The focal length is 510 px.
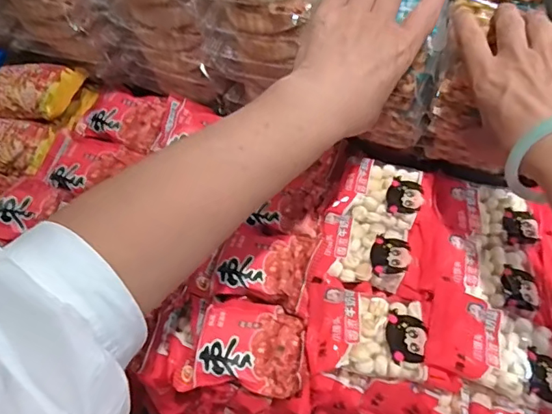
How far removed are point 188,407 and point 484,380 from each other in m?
0.231

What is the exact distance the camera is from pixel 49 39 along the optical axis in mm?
487

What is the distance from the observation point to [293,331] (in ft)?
1.273

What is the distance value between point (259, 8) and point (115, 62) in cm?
16.9

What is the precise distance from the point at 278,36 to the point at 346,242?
18.5 centimetres

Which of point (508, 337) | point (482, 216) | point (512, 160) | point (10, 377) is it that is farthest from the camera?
point (482, 216)

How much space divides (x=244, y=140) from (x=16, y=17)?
12.31 inches

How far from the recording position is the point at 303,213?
0.448m

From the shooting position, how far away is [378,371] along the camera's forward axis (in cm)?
36.8

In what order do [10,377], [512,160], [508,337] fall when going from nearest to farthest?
[10,377] < [512,160] < [508,337]

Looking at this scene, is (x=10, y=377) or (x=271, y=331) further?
(x=271, y=331)

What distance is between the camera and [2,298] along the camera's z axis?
0.211 meters

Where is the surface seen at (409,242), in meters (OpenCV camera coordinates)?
(0.118, 0.031, 0.447)

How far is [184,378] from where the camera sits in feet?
1.219

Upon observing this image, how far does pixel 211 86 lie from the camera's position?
0.501 meters

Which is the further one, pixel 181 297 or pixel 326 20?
pixel 181 297

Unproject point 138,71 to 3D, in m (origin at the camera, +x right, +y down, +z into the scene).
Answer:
(-0.139, -0.138, 0.513)

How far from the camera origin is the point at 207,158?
286 millimetres

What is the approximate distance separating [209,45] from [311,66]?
13.5cm

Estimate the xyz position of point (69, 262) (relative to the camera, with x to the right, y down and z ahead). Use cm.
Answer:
(-9.9, 2.7, 24.3)

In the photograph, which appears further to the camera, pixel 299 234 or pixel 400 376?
pixel 299 234

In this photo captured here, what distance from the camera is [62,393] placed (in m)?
0.215

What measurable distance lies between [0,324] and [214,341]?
7.56 inches
